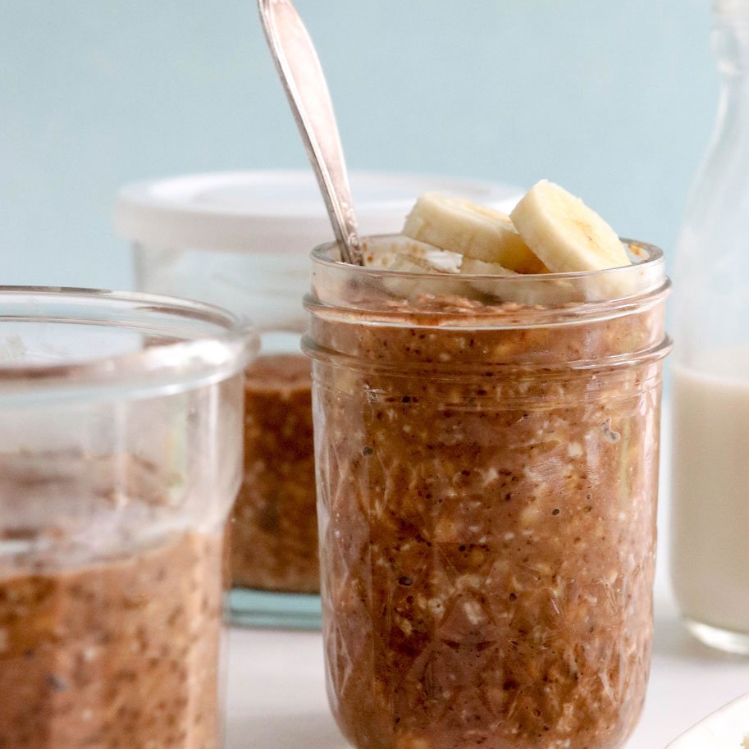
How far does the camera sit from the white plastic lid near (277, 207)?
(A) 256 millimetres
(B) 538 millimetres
B
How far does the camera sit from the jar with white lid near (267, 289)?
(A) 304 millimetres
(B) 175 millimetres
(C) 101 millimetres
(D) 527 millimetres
D
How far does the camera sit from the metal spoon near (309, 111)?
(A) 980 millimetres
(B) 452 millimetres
B
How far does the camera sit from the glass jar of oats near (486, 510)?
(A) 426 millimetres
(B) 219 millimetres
A
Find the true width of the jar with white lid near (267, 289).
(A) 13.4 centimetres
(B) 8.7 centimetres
B
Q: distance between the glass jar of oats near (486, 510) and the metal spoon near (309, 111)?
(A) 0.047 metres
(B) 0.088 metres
B
